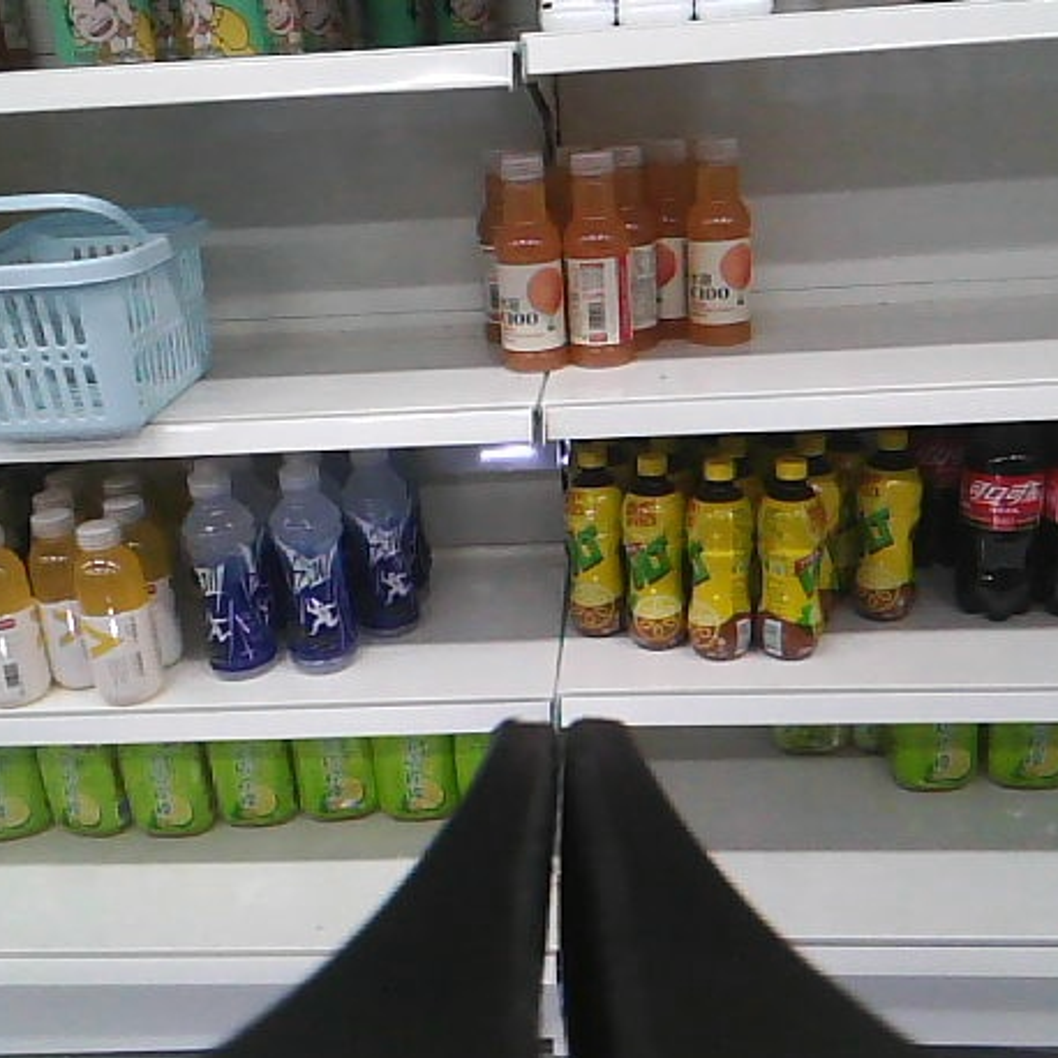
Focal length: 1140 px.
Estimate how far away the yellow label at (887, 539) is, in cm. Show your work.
True size ≈ 12.4 cm
Opposite edges: (886, 588), (890, 472)
Apparent size = √((890 - 886)² + (588 - 472)²) = 116 px
Distance from the camera = focal length × true size / apparent size = 1140 × 12.4 / 116 = 121.9 cm
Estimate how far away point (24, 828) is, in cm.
136.3
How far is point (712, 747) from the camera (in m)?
1.428
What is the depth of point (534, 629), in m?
1.249
